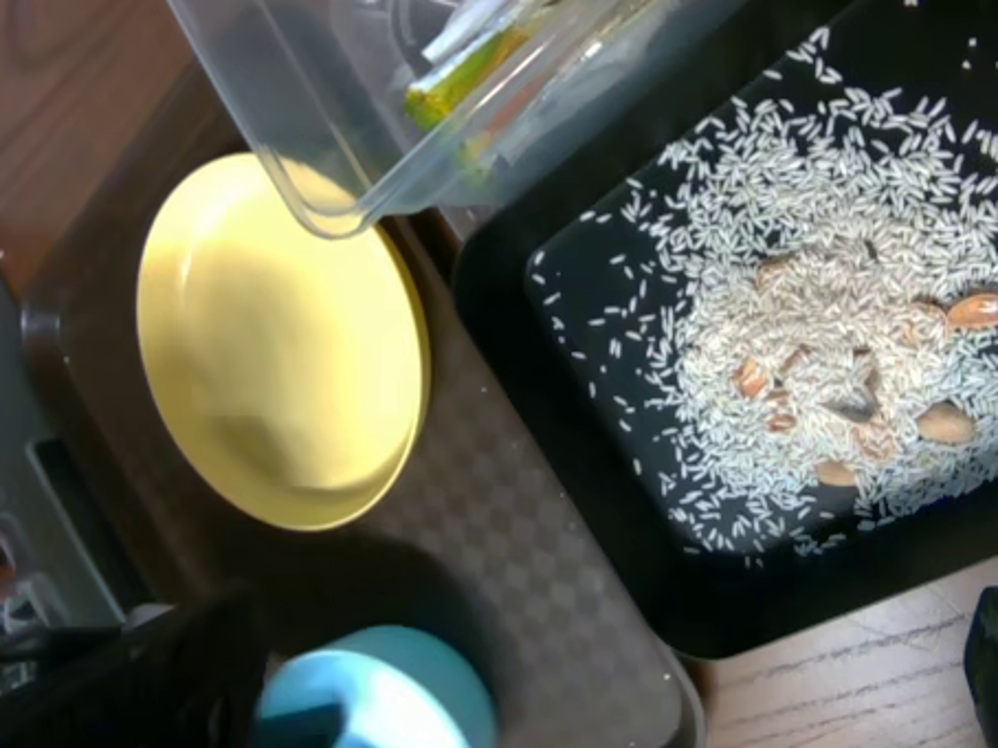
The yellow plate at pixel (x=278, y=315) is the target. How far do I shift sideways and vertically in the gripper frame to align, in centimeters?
To center the yellow plate at pixel (x=278, y=315) on the tool axis, the gripper moves 17.0 centimeters left and 4.7 centimeters down.
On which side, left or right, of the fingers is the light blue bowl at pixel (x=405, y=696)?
Going by the photo, left.
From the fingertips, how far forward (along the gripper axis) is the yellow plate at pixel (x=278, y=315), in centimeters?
27.2 centimeters.
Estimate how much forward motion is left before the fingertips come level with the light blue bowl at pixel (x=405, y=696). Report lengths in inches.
About 7.2 inches, forward only.
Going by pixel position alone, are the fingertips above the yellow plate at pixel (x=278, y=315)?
No.
